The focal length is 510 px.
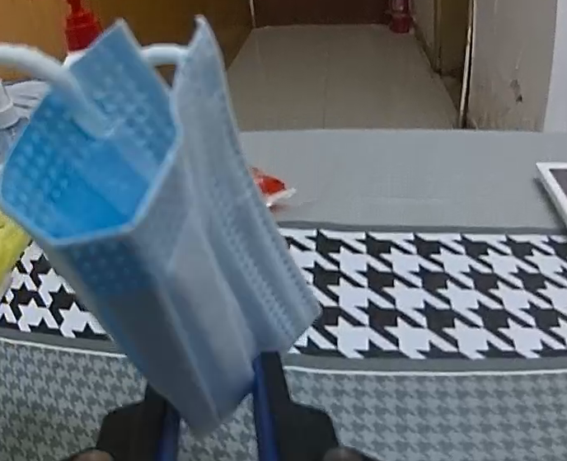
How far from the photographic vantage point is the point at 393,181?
16.59 inches

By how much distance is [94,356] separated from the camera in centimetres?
28.7

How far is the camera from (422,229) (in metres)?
0.368

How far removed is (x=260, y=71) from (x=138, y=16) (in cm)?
127.3

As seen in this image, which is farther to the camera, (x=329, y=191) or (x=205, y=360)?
(x=329, y=191)

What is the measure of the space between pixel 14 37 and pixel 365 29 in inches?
107.34

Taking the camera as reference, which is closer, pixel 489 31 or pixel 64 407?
pixel 64 407

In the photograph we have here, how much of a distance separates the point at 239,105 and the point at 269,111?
187 millimetres

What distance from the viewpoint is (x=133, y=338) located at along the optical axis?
7.2cm

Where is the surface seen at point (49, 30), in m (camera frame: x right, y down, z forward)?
(-0.685, -0.609, 1.312)

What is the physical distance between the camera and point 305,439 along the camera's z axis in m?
0.087

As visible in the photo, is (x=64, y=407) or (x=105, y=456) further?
(x=64, y=407)

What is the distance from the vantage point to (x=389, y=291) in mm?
319

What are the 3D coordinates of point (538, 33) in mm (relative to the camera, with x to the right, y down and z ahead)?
(708, -526, 1174)

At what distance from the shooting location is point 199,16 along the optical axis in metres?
2.343

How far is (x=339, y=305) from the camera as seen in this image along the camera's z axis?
12.25 inches

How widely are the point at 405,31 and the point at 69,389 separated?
140.54 inches

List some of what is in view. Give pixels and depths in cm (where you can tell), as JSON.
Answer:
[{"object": "folded blue face mask", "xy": [149, 203]}, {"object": "red packet", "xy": [269, 186]}, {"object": "houndstooth tablecloth", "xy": [421, 269], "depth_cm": 33.3}]
